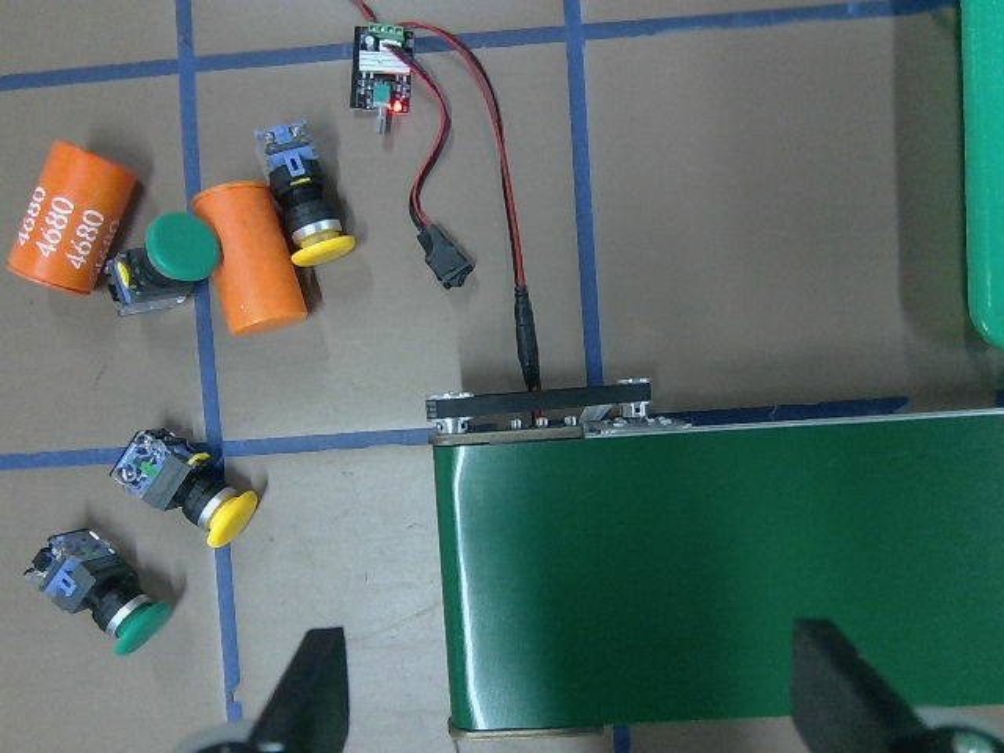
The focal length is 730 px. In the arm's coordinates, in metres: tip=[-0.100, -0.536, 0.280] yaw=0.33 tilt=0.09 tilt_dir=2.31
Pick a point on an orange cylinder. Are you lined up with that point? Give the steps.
Orange cylinder: at (79, 203)
Going straight down, the gripper lands at: (546, 482)
Error right in the image ≈ -0.265 m
Error up in the image ≈ 0.155 m
Image right, in the arm's axes = (cos(yaw), sin(yaw)) = (cos(0.33), sin(0.33)) = (0.946, 0.324)
Image up, in the arm's axes = (-sin(yaw), cos(yaw)) = (-0.324, 0.946)
Move = error right × image right + error up × image up = -0.265 × (0.946, 0.324) + 0.155 × (-0.324, 0.946) = (-0.301, 0.061) m
Target = tip + move = (-0.100, -0.536) + (-0.301, 0.061) = (-0.401, -0.475) m
Length of the move = √((-0.301)² + 0.061²) = 0.307 m
Lined up (within 0.02 m)? 0.307 ≥ 0.02, so no
